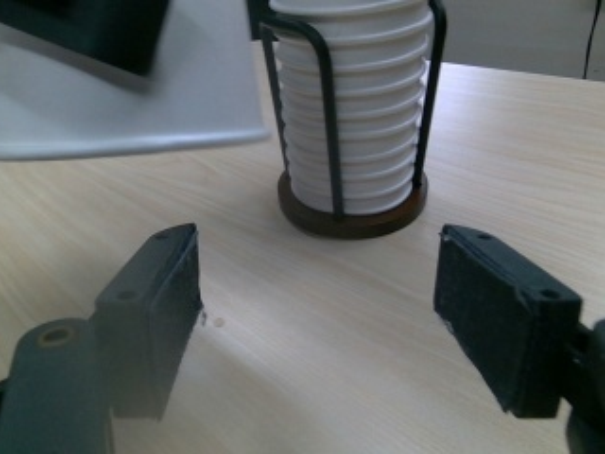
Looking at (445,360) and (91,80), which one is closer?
(91,80)

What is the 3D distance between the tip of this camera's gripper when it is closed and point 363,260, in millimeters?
143

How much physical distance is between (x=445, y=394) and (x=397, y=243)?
0.333ft

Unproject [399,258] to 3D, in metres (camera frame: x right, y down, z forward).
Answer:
(0.058, 0.019, 0.250)

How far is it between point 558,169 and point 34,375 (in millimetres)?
348

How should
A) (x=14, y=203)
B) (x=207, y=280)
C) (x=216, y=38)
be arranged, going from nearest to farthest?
1. (x=216, y=38)
2. (x=207, y=280)
3. (x=14, y=203)

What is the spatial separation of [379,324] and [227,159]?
21.5 cm

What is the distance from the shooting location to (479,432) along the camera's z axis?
168 millimetres

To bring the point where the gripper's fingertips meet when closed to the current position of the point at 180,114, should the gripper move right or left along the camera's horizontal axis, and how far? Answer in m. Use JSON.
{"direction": "left", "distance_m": 0.032}

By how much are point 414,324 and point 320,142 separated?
0.369 feet

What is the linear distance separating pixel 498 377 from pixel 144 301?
0.067 metres

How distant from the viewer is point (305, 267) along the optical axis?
0.250 m

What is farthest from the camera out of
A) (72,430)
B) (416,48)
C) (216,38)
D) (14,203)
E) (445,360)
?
(14,203)

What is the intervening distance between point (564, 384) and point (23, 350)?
8.8cm

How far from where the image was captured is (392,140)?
243 mm

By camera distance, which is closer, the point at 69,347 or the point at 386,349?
the point at 69,347

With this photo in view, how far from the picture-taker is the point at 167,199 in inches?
12.61

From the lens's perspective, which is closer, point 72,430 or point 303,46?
point 72,430

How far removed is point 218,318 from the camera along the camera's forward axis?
0.223 metres

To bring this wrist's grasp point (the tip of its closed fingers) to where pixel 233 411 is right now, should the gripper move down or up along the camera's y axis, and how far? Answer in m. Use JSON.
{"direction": "down", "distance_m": 0.076}

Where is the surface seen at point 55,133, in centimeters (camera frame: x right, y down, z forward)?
(-5.5, -2.1, 8.9)

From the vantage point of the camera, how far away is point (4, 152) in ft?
0.294

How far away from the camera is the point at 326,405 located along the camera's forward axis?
180 millimetres

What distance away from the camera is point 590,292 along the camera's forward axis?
0.220 metres

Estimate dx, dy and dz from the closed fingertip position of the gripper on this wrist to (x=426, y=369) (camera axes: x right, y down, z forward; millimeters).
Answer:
(53, 59, 78)

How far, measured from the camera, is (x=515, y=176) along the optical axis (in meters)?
0.309

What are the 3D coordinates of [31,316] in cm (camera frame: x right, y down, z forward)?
(-15.9, 5.3, 23.3)
